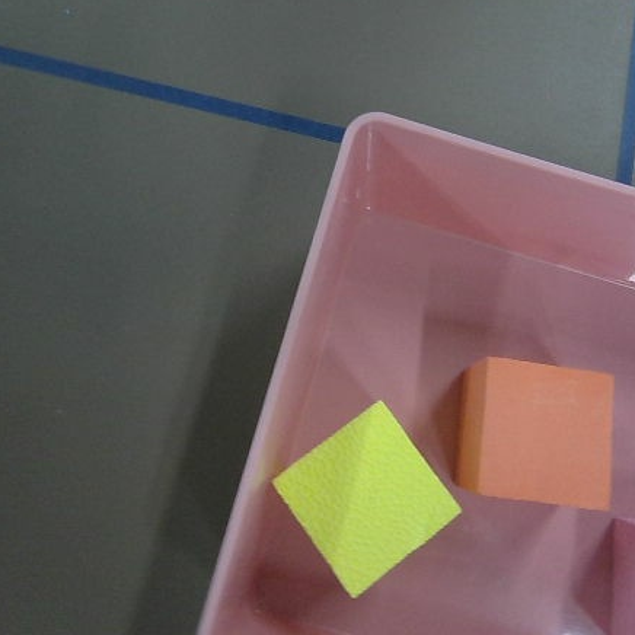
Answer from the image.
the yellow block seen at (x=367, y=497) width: 6.1 centimeters.
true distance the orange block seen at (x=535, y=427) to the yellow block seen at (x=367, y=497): 8.3 centimeters.
